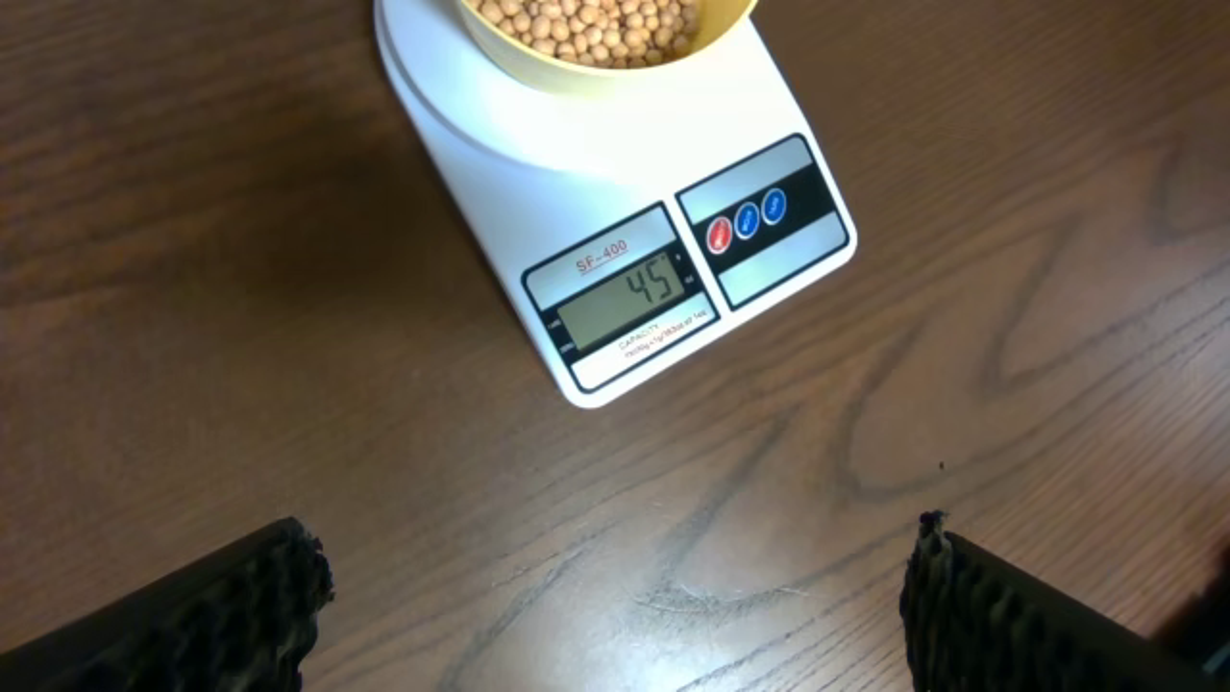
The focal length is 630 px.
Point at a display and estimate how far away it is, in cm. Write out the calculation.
Position in the image: (646, 287)
Opposite edges: (568, 329), (674, 271)
Apparent size = sqrt((674 - 568)^2 + (329 - 271)^2) = 121 px
True size: about 5.0 cm
Depth = focal length * true size / apparent size = 630 * 5.0 / 121 = 26.0 cm
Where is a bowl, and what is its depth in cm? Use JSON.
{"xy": [562, 77], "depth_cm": 19.8}
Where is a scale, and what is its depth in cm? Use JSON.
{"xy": [650, 202], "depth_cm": 25.5}
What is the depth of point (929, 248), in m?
0.31
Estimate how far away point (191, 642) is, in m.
0.07
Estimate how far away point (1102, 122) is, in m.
0.34
